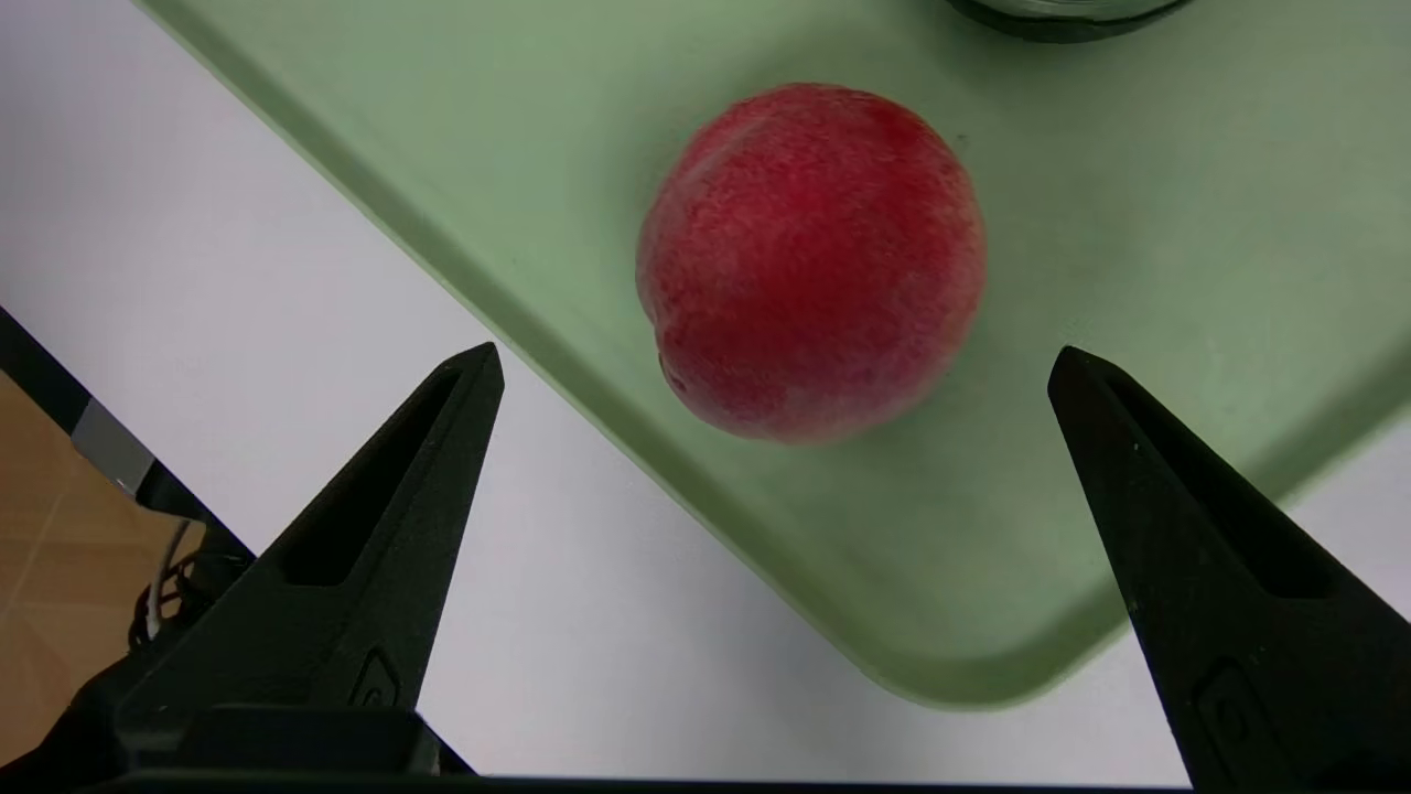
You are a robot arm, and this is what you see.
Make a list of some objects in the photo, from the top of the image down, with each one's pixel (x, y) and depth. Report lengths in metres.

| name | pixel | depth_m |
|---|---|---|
| green tray | [1210, 202] | 0.161 |
| red peach | [810, 264] | 0.118 |

